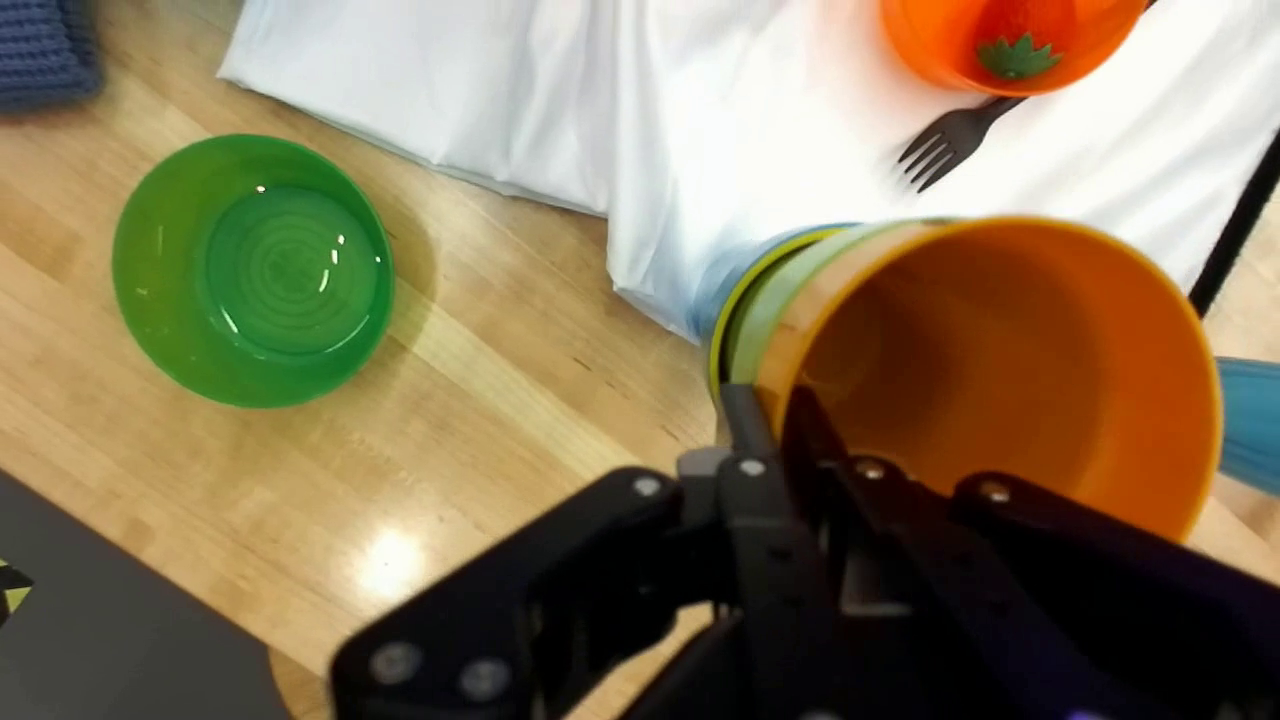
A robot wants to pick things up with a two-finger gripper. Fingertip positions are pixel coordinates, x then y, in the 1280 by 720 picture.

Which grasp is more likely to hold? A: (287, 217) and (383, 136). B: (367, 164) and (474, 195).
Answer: A

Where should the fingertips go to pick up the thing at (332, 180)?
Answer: [[253, 119], [266, 197]]

